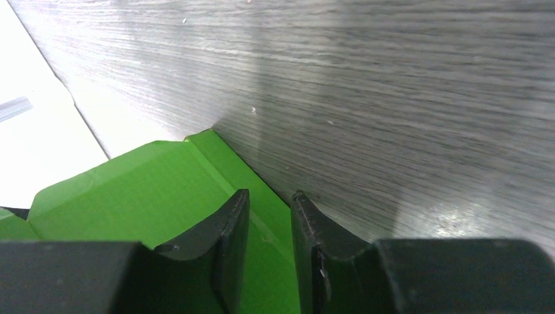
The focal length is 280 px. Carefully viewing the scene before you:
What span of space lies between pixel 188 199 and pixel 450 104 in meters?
0.120

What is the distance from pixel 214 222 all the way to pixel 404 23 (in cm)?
8.2

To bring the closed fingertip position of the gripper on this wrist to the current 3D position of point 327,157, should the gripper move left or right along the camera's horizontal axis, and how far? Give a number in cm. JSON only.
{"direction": "right", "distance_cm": 2.6}

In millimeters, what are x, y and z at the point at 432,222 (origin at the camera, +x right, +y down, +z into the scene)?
(60, 23, 106)

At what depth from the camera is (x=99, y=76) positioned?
0.280 metres

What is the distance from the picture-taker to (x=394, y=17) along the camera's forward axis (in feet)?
0.244

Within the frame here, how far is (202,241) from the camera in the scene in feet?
0.260

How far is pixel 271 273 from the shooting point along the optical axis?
0.141 meters

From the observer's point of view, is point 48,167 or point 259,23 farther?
point 48,167

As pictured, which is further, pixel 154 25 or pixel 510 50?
pixel 154 25

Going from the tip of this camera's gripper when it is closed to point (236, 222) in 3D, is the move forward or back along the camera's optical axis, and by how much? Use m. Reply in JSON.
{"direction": "back", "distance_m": 0.051}

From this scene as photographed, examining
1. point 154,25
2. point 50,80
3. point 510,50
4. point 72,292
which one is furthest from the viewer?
point 50,80

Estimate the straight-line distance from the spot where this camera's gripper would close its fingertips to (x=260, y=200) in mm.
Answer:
15

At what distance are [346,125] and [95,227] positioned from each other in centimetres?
11.6

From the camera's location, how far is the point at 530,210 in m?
0.080

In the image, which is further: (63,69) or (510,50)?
(63,69)

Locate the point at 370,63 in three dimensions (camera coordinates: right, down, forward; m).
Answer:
(0.030, -0.030, 0.087)

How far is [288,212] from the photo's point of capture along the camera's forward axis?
166mm

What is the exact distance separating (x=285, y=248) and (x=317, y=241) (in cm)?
7.8

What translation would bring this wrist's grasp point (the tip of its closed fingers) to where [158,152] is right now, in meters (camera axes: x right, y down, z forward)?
(-0.061, -0.022, 0.007)

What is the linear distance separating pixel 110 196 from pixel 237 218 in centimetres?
7.2

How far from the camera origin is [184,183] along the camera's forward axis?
0.149 m

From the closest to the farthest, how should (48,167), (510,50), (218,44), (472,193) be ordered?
(510,50) < (472,193) < (218,44) < (48,167)

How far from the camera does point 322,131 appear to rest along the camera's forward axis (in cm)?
11.7

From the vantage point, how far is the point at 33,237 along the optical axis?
117mm

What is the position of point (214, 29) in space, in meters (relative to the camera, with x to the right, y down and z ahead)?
(-0.026, -0.058, 0.125)
